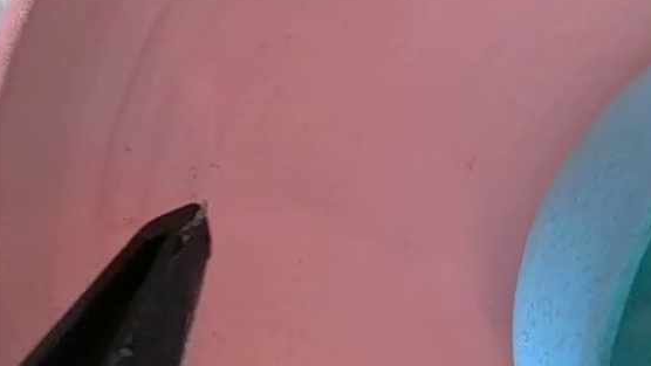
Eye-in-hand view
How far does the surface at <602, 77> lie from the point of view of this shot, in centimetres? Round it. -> Depth: 14 centimetres.
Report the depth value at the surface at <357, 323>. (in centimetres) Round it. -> About 14 centimetres.
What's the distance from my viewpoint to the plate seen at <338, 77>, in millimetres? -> The camera is 129 millimetres from the plate seen at <338, 77>.
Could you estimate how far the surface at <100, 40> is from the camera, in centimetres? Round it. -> The camera is 12 centimetres from the surface at <100, 40>.
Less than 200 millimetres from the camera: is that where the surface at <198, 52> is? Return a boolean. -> true
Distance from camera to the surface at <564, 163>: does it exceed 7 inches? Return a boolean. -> false
